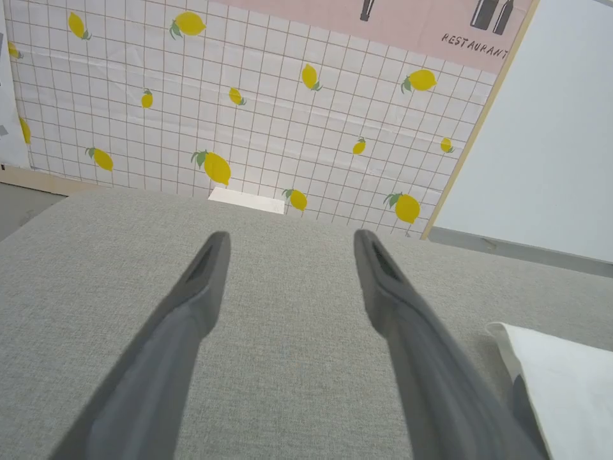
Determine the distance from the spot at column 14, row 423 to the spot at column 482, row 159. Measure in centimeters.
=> They're about 127.1 centimeters apart.
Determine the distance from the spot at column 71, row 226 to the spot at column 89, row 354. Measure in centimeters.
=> They're about 18.6 centimeters apart.
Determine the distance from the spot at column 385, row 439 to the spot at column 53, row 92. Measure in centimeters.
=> They're about 107.6 centimeters apart.
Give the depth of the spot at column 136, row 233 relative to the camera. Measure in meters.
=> The camera is 0.338 meters from the spot at column 136, row 233.
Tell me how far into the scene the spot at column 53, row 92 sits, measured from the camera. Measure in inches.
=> Around 30.8 inches.
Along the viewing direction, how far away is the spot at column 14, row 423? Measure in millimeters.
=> 161 millimeters or so.
